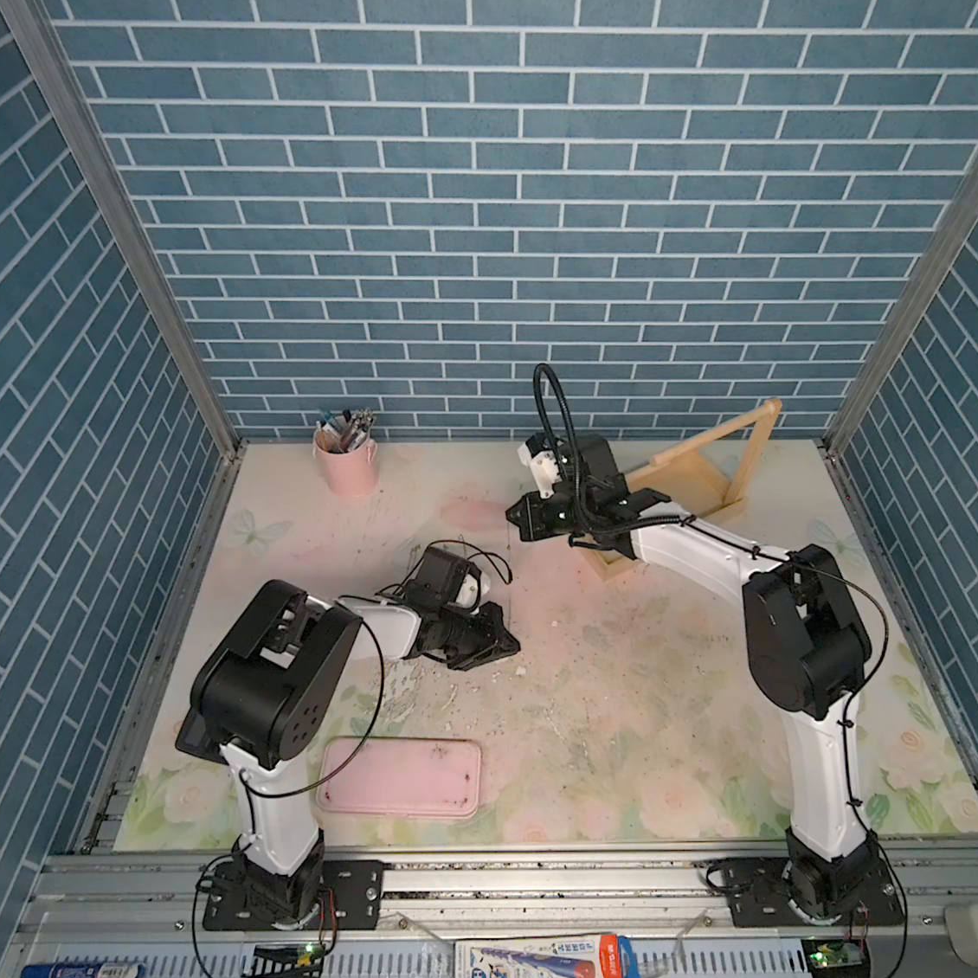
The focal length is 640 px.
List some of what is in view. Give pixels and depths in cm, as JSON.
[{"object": "pens in cup", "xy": [350, 429], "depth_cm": 102.3}]
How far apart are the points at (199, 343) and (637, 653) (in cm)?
89.5
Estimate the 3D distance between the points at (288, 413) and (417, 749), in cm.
68.8
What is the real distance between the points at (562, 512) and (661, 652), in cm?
29.1
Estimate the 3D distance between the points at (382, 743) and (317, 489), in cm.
50.3
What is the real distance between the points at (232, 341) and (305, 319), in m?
0.142
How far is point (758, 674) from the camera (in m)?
0.588
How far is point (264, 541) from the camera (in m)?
1.088
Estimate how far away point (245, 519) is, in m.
1.117
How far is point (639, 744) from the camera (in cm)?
87.2
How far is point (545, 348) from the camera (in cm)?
110.8
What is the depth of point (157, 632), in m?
1.028
